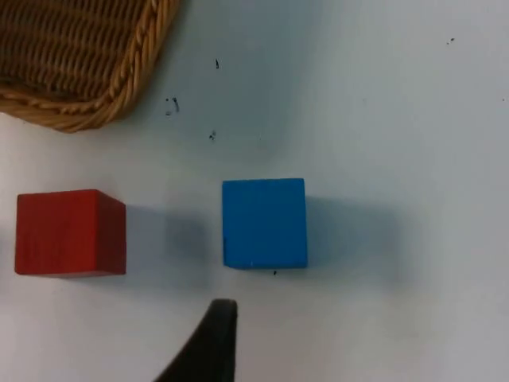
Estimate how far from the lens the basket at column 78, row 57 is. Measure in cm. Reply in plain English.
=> The distance from the camera to the basket at column 78, row 57 is 36.4cm.
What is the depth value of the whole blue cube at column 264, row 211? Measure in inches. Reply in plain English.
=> The whole blue cube at column 264, row 211 is at a depth of 11.2in.
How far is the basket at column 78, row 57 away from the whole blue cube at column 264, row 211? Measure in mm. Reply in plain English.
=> Measured in 3D, the distance from the basket at column 78, row 57 to the whole blue cube at column 264, row 211 is 195mm.
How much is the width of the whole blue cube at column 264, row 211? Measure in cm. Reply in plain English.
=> The physical width of the whole blue cube at column 264, row 211 comes out to 4.8cm.
